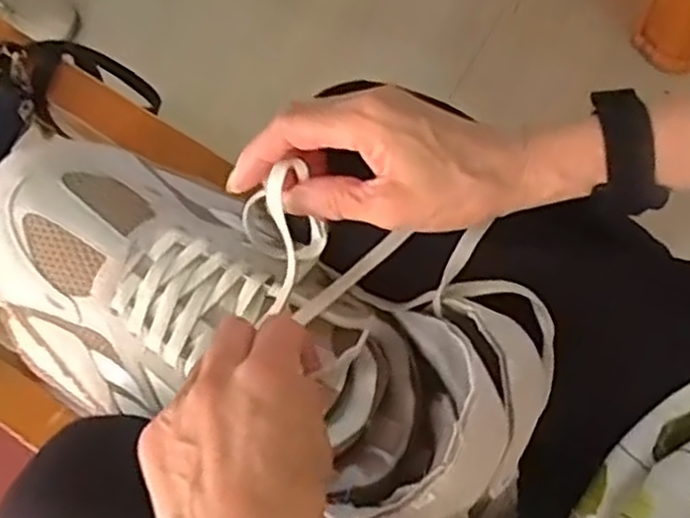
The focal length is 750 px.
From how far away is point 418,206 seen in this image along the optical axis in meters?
0.343

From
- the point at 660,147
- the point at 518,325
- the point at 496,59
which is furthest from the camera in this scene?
the point at 496,59

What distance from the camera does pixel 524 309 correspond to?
1.205 ft

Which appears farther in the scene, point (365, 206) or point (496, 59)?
point (496, 59)

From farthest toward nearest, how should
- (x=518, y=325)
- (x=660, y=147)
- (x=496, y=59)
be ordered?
(x=496, y=59) > (x=518, y=325) > (x=660, y=147)

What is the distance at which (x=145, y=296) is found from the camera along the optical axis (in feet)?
1.292

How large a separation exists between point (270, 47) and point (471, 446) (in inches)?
30.17

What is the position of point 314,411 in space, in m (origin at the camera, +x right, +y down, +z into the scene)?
(-0.012, 0.064, 0.317)

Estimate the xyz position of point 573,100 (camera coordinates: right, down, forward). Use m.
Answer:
(0.283, -0.196, 0.899)

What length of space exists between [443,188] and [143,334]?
17.2cm

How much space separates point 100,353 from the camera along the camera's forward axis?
412mm

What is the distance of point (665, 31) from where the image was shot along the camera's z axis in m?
0.828

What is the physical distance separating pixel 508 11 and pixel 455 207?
675mm

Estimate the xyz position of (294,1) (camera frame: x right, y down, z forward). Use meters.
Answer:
(-0.066, -0.334, 0.960)

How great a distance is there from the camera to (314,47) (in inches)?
37.59

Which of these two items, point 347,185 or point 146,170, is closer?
point 347,185

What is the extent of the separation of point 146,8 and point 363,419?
0.754 meters

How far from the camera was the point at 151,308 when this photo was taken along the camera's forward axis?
394 mm

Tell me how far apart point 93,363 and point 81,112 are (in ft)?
0.687

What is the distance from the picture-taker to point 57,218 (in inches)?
15.56

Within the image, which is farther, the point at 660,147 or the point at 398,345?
the point at 398,345

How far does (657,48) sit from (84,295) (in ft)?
2.369

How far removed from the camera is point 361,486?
16.02 inches
